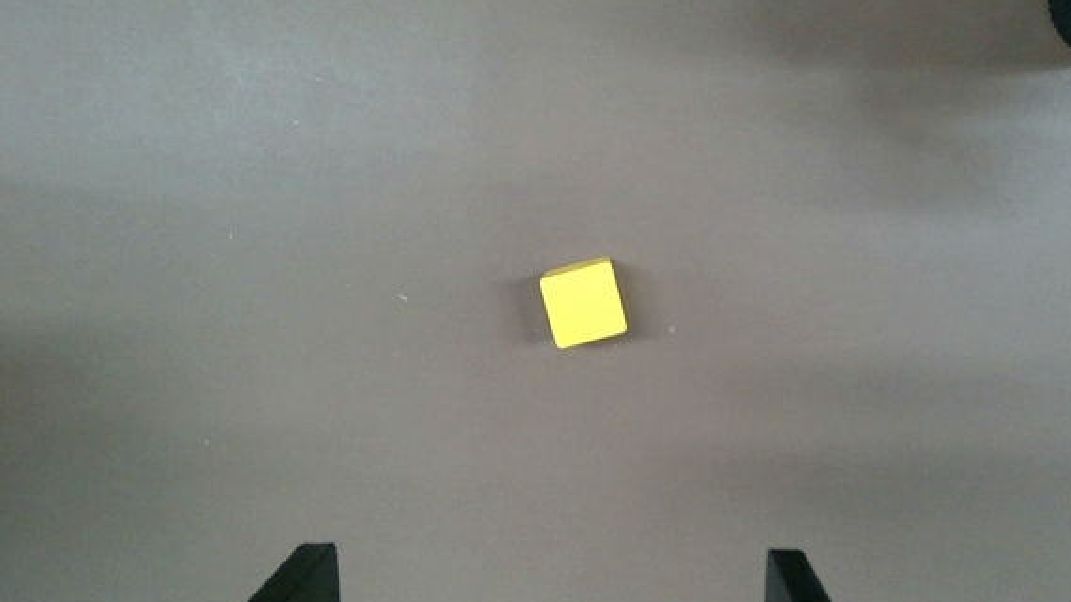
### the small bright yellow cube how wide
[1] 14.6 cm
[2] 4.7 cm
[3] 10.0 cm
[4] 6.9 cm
[2] 4.7 cm

